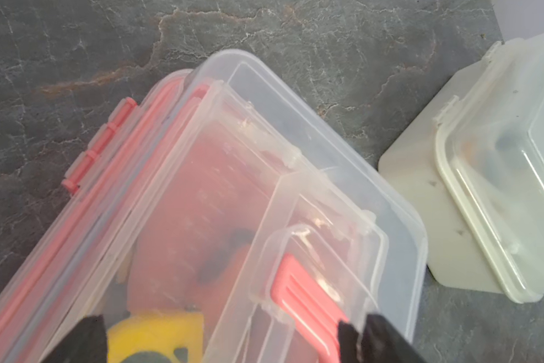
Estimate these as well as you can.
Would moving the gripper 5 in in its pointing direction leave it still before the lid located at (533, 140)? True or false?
true
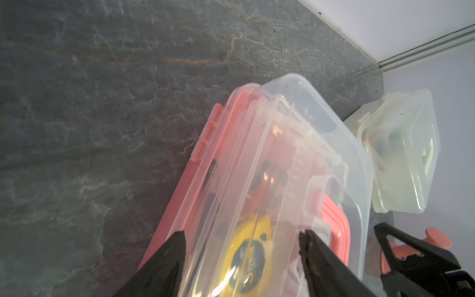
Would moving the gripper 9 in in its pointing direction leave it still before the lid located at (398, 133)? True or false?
false
